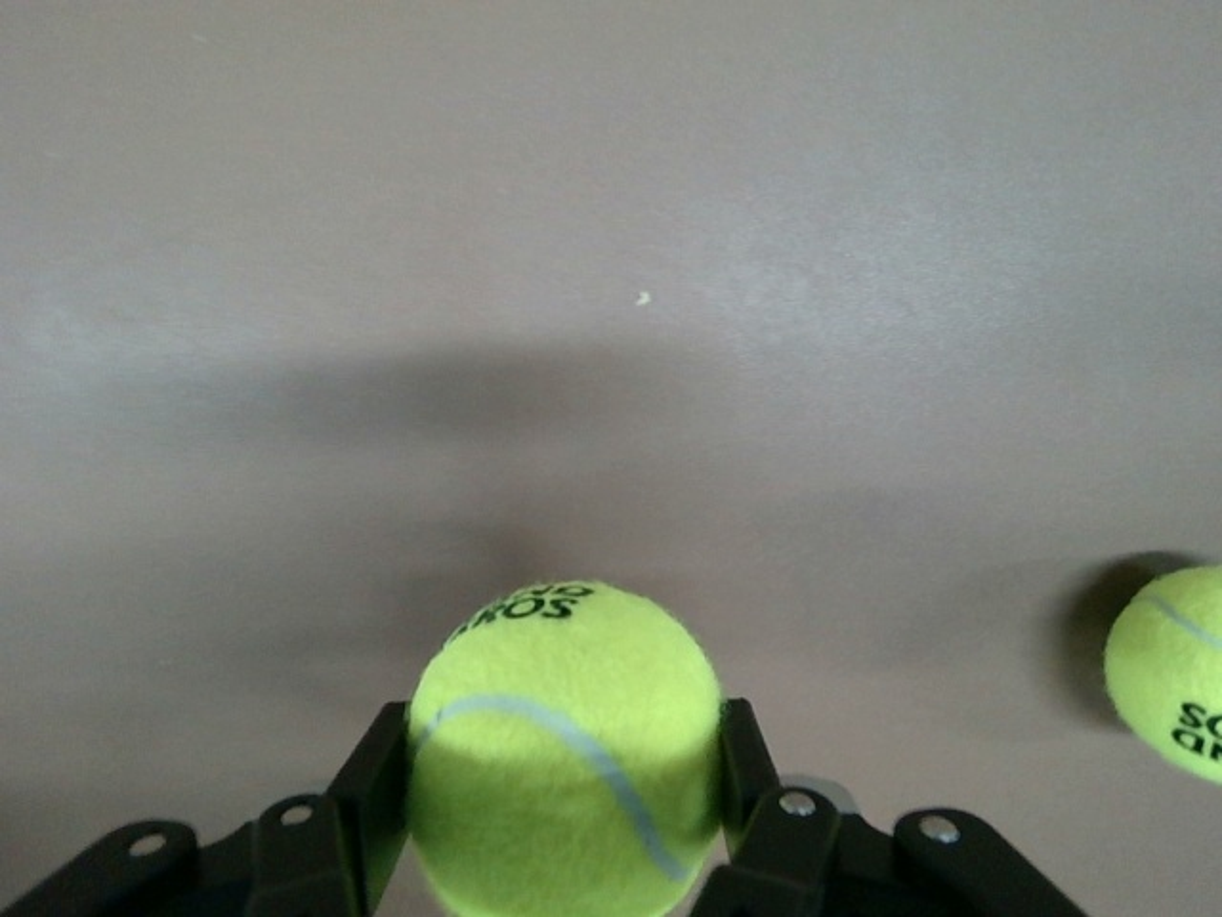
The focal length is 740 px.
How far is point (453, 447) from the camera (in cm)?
25.9
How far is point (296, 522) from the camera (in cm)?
26.7
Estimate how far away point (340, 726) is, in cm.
28.0
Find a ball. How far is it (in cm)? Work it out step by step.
Position in the image: (566, 715)
Opposite edges: (411, 748), (716, 748)
Apparent size = 716 - 411 = 305 px
True size ≈ 5.5 cm
Distance = focal length × true size / apparent size = 740 × 5.5 / 305 = 13.3 cm
